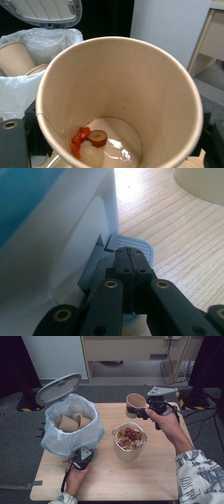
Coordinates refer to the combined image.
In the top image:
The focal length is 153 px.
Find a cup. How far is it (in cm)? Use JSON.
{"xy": [129, 87], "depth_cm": 12.7}
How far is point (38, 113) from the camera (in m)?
0.07
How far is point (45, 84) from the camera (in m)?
0.08
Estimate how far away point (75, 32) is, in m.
0.35
